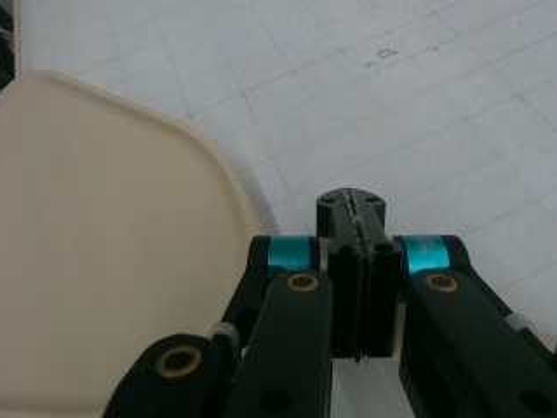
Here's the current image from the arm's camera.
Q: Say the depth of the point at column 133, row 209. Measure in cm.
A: around 13.6 cm
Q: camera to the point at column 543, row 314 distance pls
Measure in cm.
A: around 10.0 cm
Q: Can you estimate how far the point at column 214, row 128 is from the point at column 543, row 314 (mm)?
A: around 133 mm
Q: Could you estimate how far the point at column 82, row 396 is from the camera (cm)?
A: around 10.8 cm
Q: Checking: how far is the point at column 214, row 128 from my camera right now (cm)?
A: around 16.0 cm
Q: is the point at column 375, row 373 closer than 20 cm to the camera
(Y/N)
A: Y
